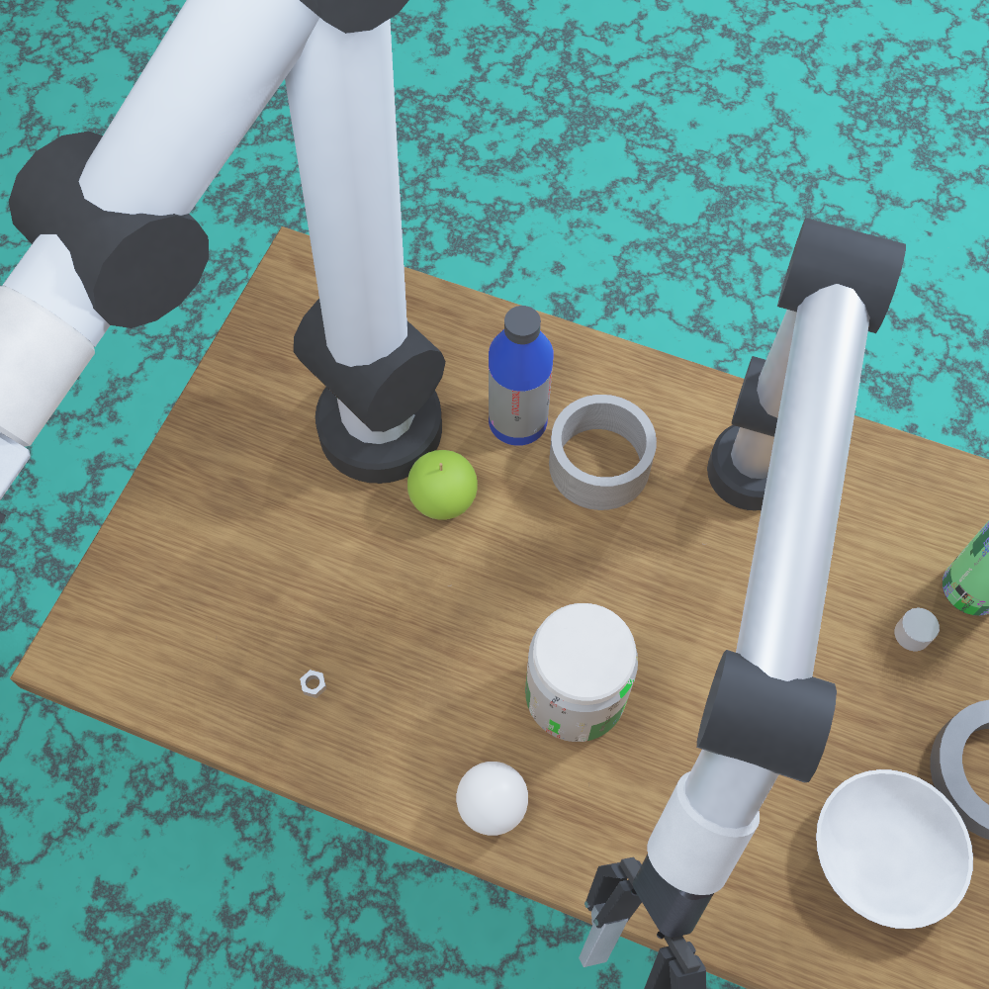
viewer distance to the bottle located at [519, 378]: 102.8 centimetres.
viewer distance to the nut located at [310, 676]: 102.1 centimetres.
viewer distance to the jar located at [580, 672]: 91.6 centimetres.
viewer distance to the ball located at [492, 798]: 92.8 centimetres.
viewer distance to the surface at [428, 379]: 102.2 centimetres.
